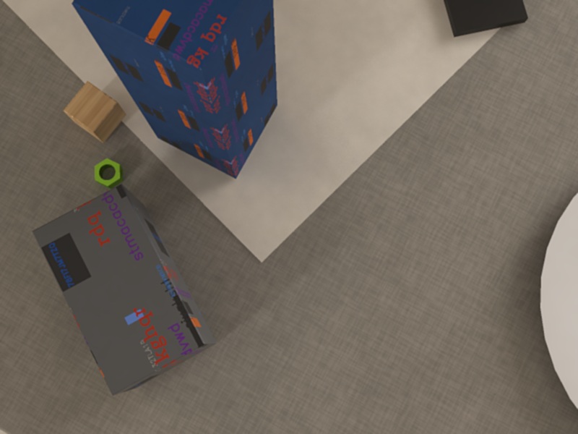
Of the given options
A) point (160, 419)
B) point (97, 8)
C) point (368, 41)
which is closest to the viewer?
point (97, 8)

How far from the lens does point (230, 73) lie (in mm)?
361

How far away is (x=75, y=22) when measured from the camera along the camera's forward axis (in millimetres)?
548

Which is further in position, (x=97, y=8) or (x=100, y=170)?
(x=100, y=170)

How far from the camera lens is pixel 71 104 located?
0.504 m

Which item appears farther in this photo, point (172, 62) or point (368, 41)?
point (368, 41)

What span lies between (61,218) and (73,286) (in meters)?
0.046

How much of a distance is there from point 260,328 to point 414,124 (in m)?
0.202

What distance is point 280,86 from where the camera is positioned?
53.8 centimetres

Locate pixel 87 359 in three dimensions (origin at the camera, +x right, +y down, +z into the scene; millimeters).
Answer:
(-151, 106, 500)

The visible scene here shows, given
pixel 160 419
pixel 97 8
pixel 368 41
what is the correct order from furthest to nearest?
pixel 368 41
pixel 160 419
pixel 97 8

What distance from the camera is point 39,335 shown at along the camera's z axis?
19.80 inches

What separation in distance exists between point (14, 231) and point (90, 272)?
11.6cm

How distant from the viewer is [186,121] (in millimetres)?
424

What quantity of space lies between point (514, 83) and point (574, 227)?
126 mm

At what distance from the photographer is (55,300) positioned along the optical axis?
50.8cm

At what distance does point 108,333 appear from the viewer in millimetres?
432

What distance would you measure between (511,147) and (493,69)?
0.066m

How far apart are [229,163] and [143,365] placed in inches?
5.97

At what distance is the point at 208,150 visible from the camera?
0.474 m

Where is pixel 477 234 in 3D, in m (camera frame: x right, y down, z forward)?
(0.146, 0.014, 0.518)

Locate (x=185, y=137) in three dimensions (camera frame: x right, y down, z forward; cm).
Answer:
(-7.3, -5.6, 47.4)
